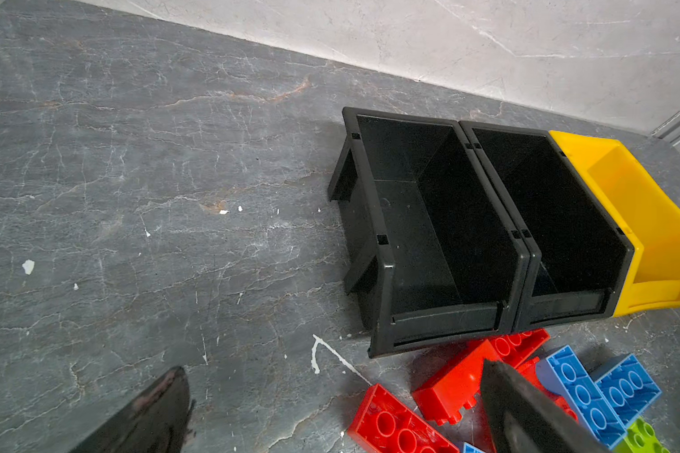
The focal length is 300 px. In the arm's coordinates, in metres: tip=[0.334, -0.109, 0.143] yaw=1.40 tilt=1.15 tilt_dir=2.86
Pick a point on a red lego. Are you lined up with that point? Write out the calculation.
Red lego: pixel (398, 438)
Spot straight below the gripper: (286, 435)
Offset right in the image ≈ 0.071 m
Offset up in the image ≈ -0.002 m
Image right, in the arm's axes = (cos(yaw), sin(yaw)) = (cos(1.40), sin(1.40)) = (0.170, 0.985)
Image up, in the arm's axes = (-sin(yaw), cos(yaw)) = (-0.985, 0.170)
Move = offset right × image right + offset up × image up = 0.071 × (0.170, 0.985) + (-0.002) × (-0.985, 0.170) = (0.014, 0.070) m
New position = tip + move = (0.334, -0.109) + (0.014, 0.070) = (0.348, -0.039) m
Length of the move = √(0.014² + 0.070²) = 0.071 m
Lined up (within 0.02 m)? 0.071 ≥ 0.02, so no
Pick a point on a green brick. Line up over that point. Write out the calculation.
Green brick: pixel (640, 449)
Spot straight below the gripper: (286, 435)
Offset right in the image ≈ 0.272 m
Offset up in the image ≈ -0.007 m
Image right, in the arm's axes = (cos(yaw), sin(yaw)) = (cos(1.40), sin(1.40)) = (0.170, 0.985)
Image up, in the arm's axes = (-sin(yaw), cos(yaw)) = (-0.985, 0.170)
Move = offset right × image right + offset up × image up = 0.272 × (0.170, 0.985) + (-0.007) × (-0.985, 0.170) = (0.053, 0.267) m
New position = tip + move = (0.334, -0.109) + (0.053, 0.267) = (0.387, 0.158) m
Length of the move = √(0.053² + 0.267²) = 0.272 m
Lined up to begin with (within 0.02 m)? 0.272 ≥ 0.02, so no
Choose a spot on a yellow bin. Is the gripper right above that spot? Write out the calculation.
Yellow bin: pixel (673, 248)
Spot straight below the gripper: (286, 435)
Offset right in the image ≈ 0.386 m
Offset up in the image ≈ 0.154 m
Image right, in the arm's axes = (cos(yaw), sin(yaw)) = (cos(1.40), sin(1.40)) = (0.170, 0.985)
Image up, in the arm's axes = (-sin(yaw), cos(yaw)) = (-0.985, 0.170)
Move = offset right × image right + offset up × image up = 0.386 × (0.170, 0.985) + 0.154 × (-0.985, 0.170) = (-0.086, 0.406) m
New position = tip + move = (0.334, -0.109) + (-0.086, 0.406) = (0.248, 0.297) m
Length of the move = √((-0.086)² + 0.406²) = 0.415 m
Lined up (within 0.02 m)? 0.415 ≥ 0.02, so no
